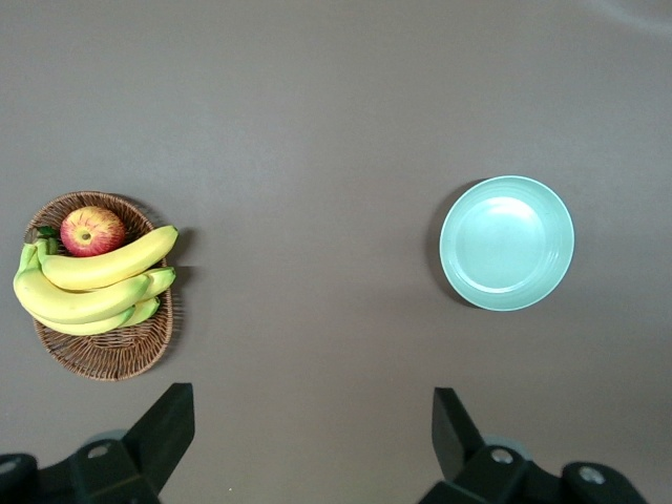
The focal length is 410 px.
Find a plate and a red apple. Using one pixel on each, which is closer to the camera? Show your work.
Plate: pixel (507, 231), depth ≈ 60.7 cm
Red apple: pixel (91, 230), depth ≈ 53.2 cm
Depths: 53.2 < 60.7
Closer to the camera: red apple
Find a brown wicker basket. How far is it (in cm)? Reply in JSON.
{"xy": [120, 354], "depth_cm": 61.5}
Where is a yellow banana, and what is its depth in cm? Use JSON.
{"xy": [74, 273], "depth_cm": 51.8}
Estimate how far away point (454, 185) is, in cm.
60.0
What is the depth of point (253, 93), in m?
0.577
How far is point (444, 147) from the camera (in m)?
0.592
